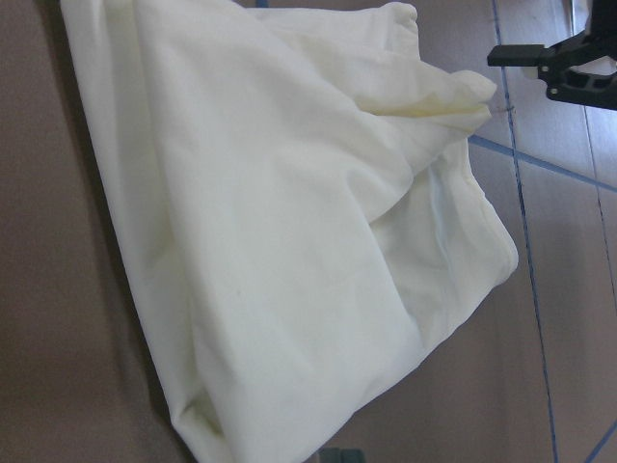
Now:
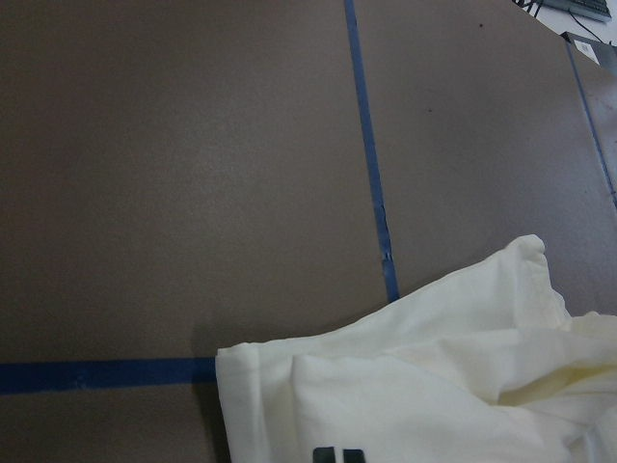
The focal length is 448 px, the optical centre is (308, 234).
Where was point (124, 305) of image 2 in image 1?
out of view
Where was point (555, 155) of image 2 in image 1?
out of view
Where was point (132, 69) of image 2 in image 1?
out of view
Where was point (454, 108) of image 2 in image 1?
out of view
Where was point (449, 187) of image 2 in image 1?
out of view
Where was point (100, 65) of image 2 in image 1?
out of view
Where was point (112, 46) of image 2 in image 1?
out of view
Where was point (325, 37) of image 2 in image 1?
out of view
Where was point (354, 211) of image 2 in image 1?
out of view
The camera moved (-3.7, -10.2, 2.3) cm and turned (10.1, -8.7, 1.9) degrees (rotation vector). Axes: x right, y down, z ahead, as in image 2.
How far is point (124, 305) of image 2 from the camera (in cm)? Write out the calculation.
In image 1: out of view, so can't triangulate
Depth ≈ 18.1 cm
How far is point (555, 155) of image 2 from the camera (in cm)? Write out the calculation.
In image 1: out of view, so can't triangulate
Depth ≈ 46.9 cm
